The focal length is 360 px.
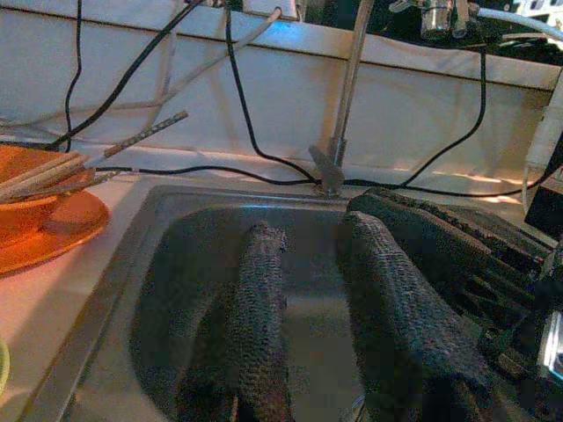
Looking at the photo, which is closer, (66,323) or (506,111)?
(66,323)

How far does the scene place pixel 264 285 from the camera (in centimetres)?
7.0

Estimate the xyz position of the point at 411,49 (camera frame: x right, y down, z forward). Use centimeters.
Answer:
(18.2, -23.3, 50.5)

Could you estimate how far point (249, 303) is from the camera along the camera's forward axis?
0.065m

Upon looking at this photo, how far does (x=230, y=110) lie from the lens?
51.0 centimetres

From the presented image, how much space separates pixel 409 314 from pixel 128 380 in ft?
0.656

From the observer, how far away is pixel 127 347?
0.228 m

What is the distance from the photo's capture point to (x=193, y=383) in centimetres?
5.8

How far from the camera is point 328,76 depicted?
51.4 centimetres

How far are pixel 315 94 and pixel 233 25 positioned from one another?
148 mm

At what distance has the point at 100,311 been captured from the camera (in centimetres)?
25.5

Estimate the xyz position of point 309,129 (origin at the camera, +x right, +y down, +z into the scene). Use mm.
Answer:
(38, -126, 542)

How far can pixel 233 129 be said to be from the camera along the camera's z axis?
1.724 feet

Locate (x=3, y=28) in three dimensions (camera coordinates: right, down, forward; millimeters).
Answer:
(-336, -219, 422)

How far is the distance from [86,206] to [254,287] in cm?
35.2

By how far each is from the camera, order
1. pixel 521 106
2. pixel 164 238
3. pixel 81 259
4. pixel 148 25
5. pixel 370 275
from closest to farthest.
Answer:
pixel 370 275 → pixel 81 259 → pixel 164 238 → pixel 148 25 → pixel 521 106

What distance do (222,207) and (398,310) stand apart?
415 millimetres

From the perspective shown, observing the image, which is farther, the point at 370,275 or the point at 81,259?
the point at 81,259

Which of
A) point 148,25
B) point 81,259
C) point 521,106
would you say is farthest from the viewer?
point 521,106

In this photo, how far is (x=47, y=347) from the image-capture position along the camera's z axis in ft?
0.719

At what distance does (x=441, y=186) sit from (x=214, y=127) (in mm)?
402

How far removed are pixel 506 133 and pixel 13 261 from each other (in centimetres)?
70.9

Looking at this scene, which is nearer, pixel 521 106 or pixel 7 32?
pixel 7 32
